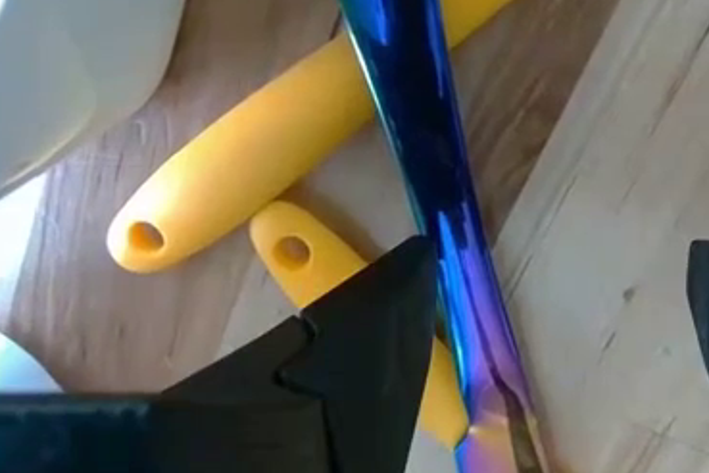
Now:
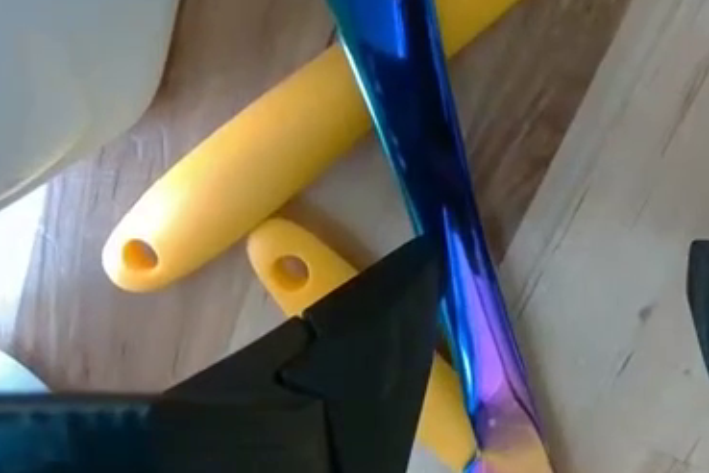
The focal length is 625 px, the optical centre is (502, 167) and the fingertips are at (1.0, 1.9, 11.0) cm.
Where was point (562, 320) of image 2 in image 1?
[549, 299]
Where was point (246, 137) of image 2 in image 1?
[250, 124]
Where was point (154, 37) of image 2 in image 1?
[162, 28]
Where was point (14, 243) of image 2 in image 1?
[15, 225]
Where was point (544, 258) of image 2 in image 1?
[534, 242]
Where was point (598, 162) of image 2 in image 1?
[586, 150]
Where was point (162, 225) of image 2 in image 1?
[167, 209]
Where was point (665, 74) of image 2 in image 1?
[651, 68]
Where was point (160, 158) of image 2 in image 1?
[163, 143]
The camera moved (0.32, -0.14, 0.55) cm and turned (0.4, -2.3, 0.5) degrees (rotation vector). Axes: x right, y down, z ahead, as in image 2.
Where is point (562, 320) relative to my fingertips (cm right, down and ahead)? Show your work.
In image 1: (549, 299)
Lens distortion: small
Without the rotation = (549, 299) rotated by (-0.4, 2.3, -0.5) degrees = (576, 304)
Parallax in y = 304 - 320 = -16 px
Pixels from centre = 304 - 167 = 137 px
Depth = (focal length × move down - pixels from centre × move ahead) / parallax = (625 × (-0.14) - 137 × 0.55) / (-16) = (-87.5 - 75.35) / (-16) = -162.85 / (-16) = 10.2 cm
Right of the camera = (x - centre x) × depth / focal length = (562 - 502) × 10.2 / 625 = 1.0 cm
Down from the camera = (y - centre y) × depth / focal length = (320 - 167) × 10.2 / 625 = 2.5 cm
From the fingertips = (right, down, depth) - fingertips = (1.0, 2.5, 10.2) - (1.0, 1.9, 11.0) = (0.0, 0.6, -0.8) cm
Between the fingers? yes
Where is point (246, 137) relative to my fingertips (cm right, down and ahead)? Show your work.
In image 1: (250, 124)
Lens distortion: small
Without the rotation = (250, 124) rotated by (-0.4, 2.3, -0.5) degrees = (278, 131)
Parallax in x = 278 - 246 = 32 px
Pixels from centre = 278 - 502 = -224 px
Depth = (focal length × move right - pixels from centre × move ahead) / parallax = (625 × 0.32 - (-224) × 0.55) / 32 = (200 - (-123.2)) / 32 = 323.2 / 32 = 10.1 cm
Right of the camera = (x - centre x) × depth / focal length = (246 - 502) × 10.1 / 625 = -4.1 cm
Down from the camera = (y - centre y) × depth / focal length = (137 - 167) × 10.1 / 625 = -0.5 cm
From the fingertips = (right, down, depth) - fingertips = (-4.1, -0.5, 10.1) - (1.0, 1.9, 11.0) = (-5.1, -2.4, -0.9) cm
Between the fingers? no
